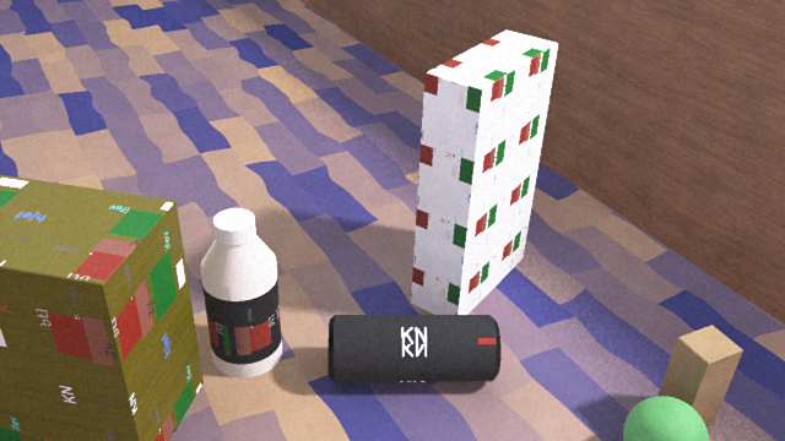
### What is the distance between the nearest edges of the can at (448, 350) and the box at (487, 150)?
1.2 inches.

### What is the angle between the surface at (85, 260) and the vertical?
90 deg.

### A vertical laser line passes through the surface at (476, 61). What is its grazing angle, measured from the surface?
90 deg.

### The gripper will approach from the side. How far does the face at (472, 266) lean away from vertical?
0 deg.

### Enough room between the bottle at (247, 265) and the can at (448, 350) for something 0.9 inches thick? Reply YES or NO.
YES.

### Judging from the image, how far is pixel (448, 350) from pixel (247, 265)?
6.5 inches.

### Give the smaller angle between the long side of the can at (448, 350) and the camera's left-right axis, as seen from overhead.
2 deg.

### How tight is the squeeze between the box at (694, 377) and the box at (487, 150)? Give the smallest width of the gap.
6.9 inches.

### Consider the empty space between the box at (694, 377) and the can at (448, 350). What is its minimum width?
4.8 inches.

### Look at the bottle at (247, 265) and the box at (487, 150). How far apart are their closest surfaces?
5.0 inches.

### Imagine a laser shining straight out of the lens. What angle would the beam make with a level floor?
34 deg.

